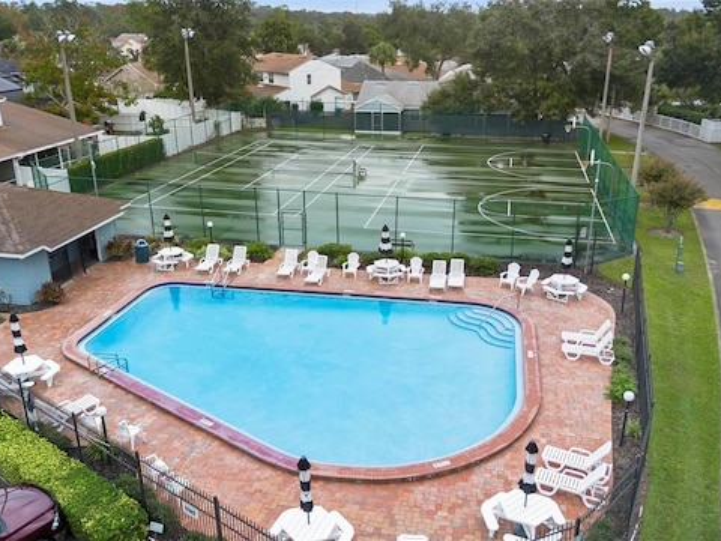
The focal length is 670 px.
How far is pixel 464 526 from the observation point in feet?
35.7

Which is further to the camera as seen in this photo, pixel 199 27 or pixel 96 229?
pixel 199 27

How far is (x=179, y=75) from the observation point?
48115mm

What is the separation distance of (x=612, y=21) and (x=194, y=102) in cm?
2971

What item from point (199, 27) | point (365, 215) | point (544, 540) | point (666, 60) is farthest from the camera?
point (666, 60)

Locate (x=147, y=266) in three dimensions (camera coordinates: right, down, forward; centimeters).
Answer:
(-718, -13, 2282)

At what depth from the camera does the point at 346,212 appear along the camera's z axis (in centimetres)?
2847

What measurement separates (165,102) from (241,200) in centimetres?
2544

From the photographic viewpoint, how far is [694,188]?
2461 centimetres

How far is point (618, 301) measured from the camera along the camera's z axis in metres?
19.6

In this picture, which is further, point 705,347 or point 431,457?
point 705,347

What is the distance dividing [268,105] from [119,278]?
109 ft

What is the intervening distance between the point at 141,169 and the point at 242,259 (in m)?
18.1

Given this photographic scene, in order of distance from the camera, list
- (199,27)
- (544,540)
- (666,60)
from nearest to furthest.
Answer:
(544,540) → (199,27) → (666,60)

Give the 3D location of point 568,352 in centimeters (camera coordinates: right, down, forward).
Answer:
(507, 200, 1630)

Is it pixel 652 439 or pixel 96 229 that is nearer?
pixel 652 439

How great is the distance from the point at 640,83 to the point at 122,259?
121 ft

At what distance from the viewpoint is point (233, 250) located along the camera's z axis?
23.7m

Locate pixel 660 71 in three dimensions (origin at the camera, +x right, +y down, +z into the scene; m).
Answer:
(25.17, -16.72, 56.02)

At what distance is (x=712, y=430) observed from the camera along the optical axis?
1335 centimetres

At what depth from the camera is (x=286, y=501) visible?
1158cm

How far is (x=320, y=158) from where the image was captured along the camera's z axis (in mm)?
40449

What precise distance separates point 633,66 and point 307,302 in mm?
33920
